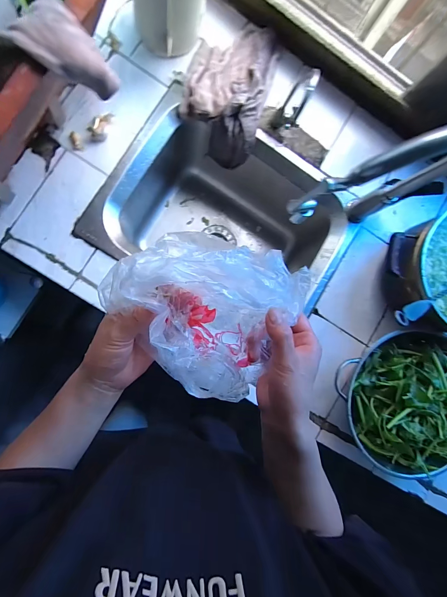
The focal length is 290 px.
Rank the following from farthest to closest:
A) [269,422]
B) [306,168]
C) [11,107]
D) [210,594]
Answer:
[306,168], [11,107], [269,422], [210,594]

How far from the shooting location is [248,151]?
0.634 m

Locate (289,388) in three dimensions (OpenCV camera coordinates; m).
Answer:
(0.061, 0.084, 0.266)

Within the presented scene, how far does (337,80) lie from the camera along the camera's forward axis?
0.635m

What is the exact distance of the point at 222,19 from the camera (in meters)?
0.609

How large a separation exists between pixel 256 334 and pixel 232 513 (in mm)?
168

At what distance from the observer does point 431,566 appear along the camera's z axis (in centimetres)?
124.0

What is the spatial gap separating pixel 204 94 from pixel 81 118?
0.243 meters

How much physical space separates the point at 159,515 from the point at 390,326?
0.575 meters

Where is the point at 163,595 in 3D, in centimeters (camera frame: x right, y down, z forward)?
(-4.3, 21.3, 19.5)

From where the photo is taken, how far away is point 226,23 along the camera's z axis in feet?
2.003

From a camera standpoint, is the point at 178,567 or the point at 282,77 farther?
the point at 282,77

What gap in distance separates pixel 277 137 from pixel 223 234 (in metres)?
0.269

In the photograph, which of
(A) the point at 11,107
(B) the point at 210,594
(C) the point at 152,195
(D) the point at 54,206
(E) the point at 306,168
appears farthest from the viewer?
(C) the point at 152,195

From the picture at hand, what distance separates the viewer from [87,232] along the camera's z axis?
0.559 metres

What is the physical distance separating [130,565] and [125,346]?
0.172 metres

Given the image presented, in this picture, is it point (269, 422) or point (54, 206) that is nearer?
point (269, 422)

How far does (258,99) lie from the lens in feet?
1.961

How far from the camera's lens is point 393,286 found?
24.67 inches

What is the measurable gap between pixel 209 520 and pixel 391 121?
75.5cm

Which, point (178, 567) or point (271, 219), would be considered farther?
point (271, 219)

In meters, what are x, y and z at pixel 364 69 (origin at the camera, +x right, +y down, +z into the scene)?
(0.283, -0.458, 0.608)

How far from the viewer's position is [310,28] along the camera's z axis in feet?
1.936
